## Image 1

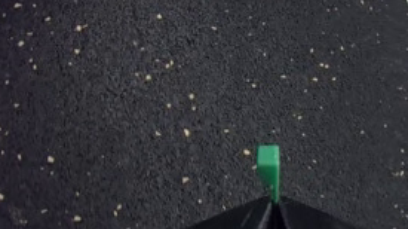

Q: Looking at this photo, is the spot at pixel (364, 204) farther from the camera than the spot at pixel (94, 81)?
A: yep
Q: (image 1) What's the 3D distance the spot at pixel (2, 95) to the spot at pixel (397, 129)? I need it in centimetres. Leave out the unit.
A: 43
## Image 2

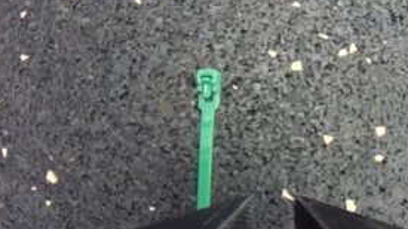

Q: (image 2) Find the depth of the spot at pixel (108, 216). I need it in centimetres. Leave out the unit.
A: 13
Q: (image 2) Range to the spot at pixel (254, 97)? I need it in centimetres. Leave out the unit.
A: 13
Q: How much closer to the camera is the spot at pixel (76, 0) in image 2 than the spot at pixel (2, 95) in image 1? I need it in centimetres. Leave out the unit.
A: 12
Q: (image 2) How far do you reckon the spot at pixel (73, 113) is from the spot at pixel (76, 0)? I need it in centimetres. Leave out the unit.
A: 5
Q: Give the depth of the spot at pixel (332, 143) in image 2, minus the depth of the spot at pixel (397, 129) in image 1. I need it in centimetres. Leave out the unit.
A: -24
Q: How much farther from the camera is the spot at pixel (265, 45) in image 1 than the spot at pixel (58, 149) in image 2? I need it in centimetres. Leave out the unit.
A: 20
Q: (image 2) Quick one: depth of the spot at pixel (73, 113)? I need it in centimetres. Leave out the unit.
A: 14
